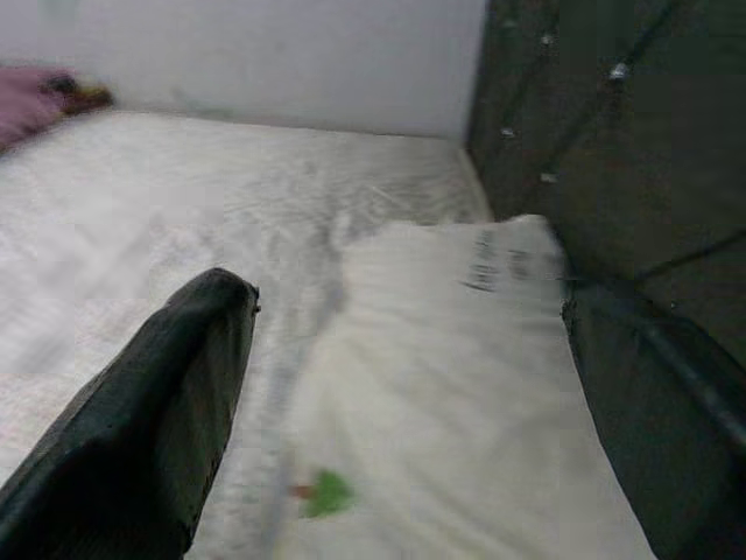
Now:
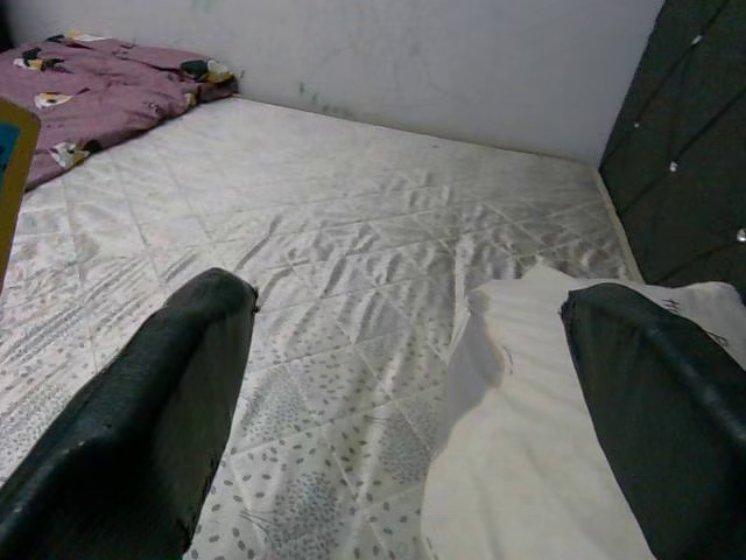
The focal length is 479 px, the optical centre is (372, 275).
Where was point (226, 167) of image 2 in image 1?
[103, 175]
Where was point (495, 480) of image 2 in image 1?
[334, 375]
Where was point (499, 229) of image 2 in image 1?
[372, 202]
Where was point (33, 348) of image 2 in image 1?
out of view
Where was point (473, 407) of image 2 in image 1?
[323, 331]
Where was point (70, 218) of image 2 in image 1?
out of view
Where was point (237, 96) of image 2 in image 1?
[110, 107]
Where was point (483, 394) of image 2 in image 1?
[330, 320]
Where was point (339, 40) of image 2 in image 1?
[207, 44]
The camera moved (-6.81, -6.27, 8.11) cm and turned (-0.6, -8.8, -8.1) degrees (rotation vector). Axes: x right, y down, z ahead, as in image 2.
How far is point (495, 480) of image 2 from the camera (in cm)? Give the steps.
Same point in image 1: (334, 375)
Lens distortion: small
Without the rotation = (334, 375) rotated by (0.6, 8.8, 8.1) degrees = (394, 368)
Parallax in y = 368 - 480 = -112 px
Pixels from centre = 368 - 275 = 93 px
Depth = (focal length * move down - pixels from centre * move ahead) / parallax = (479 * (-6.27) - 93 * 8.11) / (-112) = (-3003.33 - 754.23) / (-112) = -3757.56 / (-112) = 33.5 cm
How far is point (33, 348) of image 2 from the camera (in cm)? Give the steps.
Same point in image 1: out of view, so can't triangulate
Estimated depth ~ 56.3 cm
